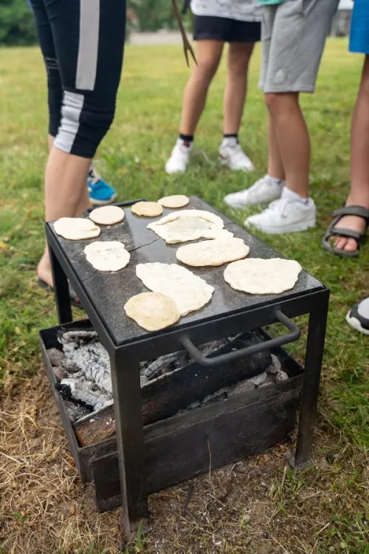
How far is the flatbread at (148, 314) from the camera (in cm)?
102.3
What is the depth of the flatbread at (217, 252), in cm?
127.7
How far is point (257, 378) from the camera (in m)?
1.397
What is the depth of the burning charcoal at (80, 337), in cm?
154.3
